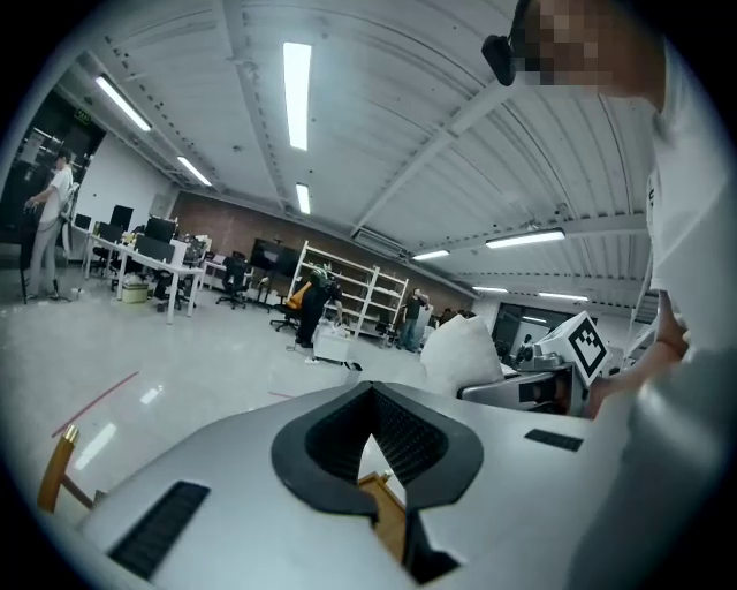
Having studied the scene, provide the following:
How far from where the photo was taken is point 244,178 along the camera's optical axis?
2.958 m

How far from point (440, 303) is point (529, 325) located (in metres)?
2.800

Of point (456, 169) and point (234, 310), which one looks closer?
point (456, 169)

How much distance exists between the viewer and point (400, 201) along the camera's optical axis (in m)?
2.730

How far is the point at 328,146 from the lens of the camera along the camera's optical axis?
73.12 inches

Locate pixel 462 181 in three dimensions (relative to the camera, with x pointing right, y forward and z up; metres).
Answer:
(1.193, 1.796, 1.456)

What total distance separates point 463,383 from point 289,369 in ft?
7.053

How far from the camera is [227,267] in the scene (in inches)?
118.09

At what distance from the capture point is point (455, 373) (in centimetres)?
17.0

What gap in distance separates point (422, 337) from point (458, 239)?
9.286ft

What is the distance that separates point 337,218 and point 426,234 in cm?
216.3

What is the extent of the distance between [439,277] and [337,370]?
4.218 meters

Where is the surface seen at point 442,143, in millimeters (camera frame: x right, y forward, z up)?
(686, 1206, 1400)

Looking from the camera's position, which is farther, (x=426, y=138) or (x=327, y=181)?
(x=327, y=181)

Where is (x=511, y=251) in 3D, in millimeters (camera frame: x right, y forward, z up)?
(2800, 2758, 883)

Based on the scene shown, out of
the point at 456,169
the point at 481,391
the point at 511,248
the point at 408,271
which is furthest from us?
the point at 408,271

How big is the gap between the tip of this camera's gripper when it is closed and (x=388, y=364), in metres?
3.303

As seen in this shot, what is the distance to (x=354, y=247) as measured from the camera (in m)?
4.848

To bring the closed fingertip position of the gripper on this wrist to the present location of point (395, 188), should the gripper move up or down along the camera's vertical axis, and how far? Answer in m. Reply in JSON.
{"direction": "up", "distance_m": 1.565}

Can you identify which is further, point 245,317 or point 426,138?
point 245,317

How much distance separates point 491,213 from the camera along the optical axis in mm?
2136

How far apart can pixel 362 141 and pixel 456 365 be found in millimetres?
2434

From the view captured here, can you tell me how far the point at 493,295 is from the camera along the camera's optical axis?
15.824ft

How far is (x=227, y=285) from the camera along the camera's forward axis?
3017 millimetres

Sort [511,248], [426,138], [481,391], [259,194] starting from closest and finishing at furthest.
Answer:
1. [481,391]
2. [426,138]
3. [511,248]
4. [259,194]

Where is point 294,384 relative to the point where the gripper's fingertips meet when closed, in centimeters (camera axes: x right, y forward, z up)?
(-77.1, 152.9, -85.9)

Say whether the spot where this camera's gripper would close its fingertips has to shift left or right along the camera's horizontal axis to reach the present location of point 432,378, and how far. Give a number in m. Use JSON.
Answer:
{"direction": "right", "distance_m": 0.070}
